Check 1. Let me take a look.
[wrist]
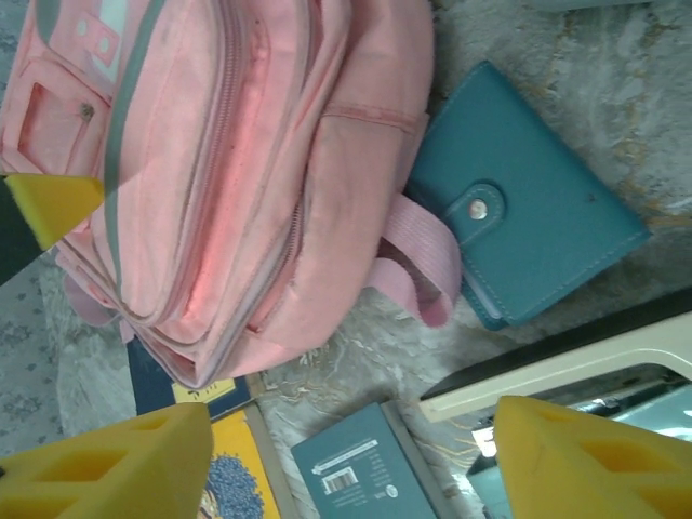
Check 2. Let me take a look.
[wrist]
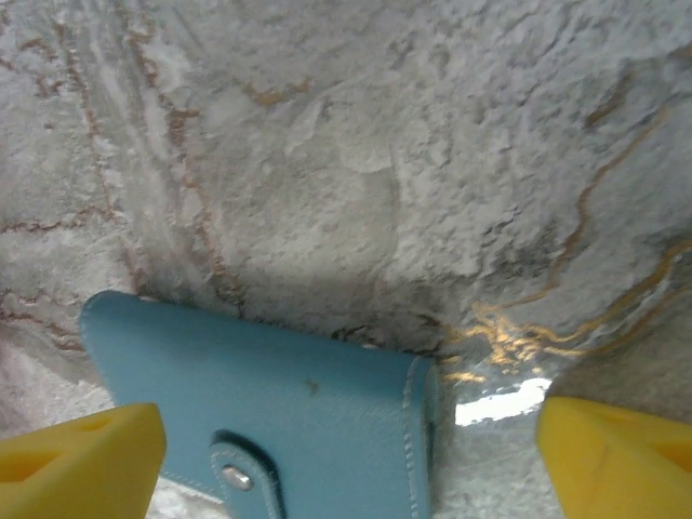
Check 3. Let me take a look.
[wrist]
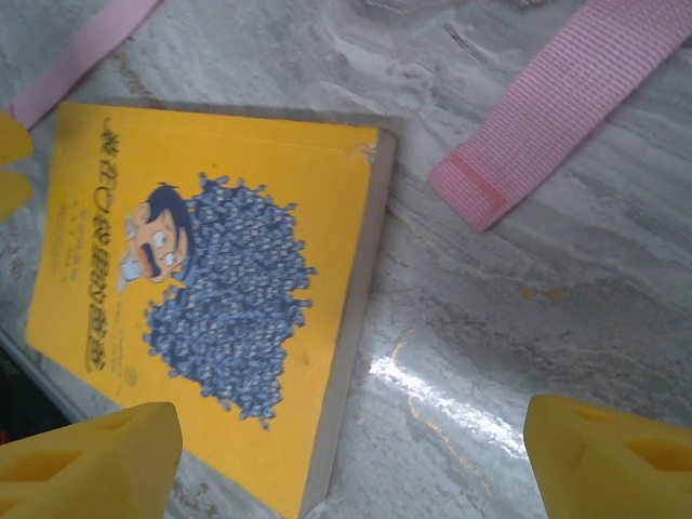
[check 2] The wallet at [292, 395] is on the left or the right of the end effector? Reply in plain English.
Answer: left
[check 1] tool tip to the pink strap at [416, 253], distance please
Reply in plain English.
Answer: My estimate: 13 cm.
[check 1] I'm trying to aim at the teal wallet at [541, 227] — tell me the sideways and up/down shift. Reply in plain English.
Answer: You'd go 8 cm right and 1 cm up.
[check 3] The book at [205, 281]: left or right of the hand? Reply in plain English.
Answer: Should be left.
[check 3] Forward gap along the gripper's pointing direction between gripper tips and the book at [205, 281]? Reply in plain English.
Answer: I'd say 9 cm.
